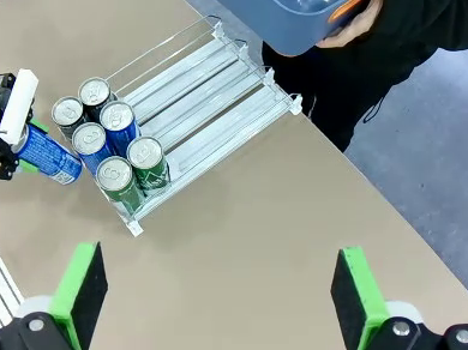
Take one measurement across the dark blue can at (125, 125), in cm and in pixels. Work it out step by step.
Physical span ≈ 4.8 cm
Edges: (106, 133), (136, 121)
Span in the image = √((136 - 106)² + (133 - 121)²) = 32 px
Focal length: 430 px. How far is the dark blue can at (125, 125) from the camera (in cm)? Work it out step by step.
Distance from the camera = focal length · physical span / span in the image = 430 · 4.8 / 32 = 64.5 cm
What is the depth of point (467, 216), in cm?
161.0
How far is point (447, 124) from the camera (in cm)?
179.9
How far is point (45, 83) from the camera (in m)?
0.830
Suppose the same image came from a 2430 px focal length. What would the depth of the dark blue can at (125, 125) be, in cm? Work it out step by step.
Distance from the camera = focal length · physical span / span in the image = 2430 · 4.8 / 32 = 364.5 cm
